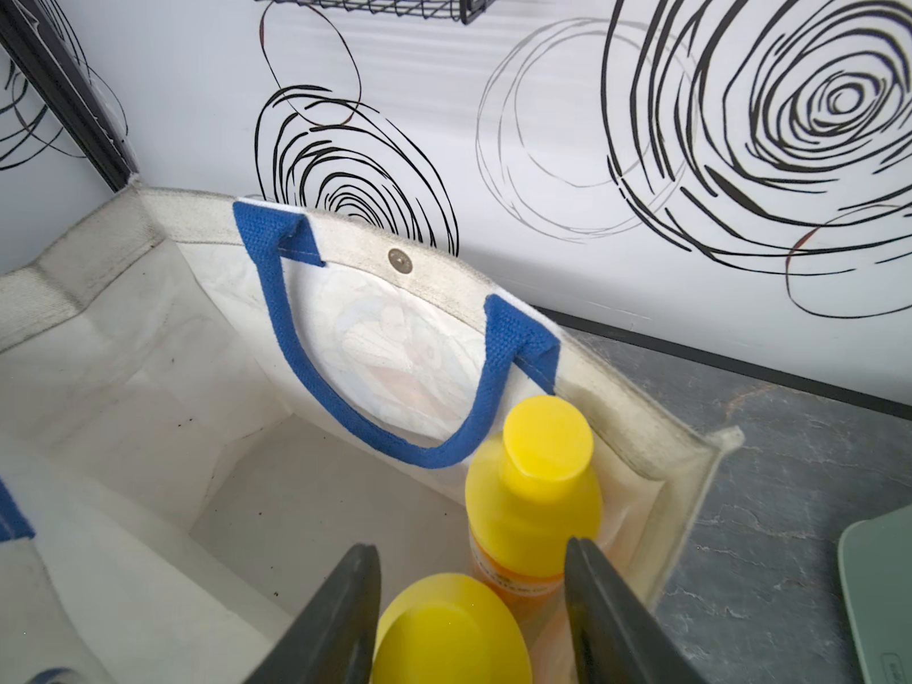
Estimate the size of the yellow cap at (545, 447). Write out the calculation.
True size ≈ 2.7 cm
Opposite edges: (504, 446), (593, 450)
Size in pixels = √((593 - 504)² + (450 - 446)²) = 89 px
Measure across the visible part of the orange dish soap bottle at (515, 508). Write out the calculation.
True size ≈ 5.0 cm
Opposite edges: (467, 515), (601, 497)
Size in pixels = √((601 - 467)² + (515 - 497)²) = 135 px
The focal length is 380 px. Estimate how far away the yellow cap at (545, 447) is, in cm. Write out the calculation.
Distance from the camera = focal length · true size / size in pixels = 380 · 2.7 / 89 = 11.5 cm
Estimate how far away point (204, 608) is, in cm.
16.1
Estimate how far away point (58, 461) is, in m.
0.202
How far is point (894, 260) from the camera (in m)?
0.328
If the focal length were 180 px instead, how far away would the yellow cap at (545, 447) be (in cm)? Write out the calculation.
Distance from the camera = focal length · true size / size in pixels = 180 · 2.7 / 89 = 5.5 cm
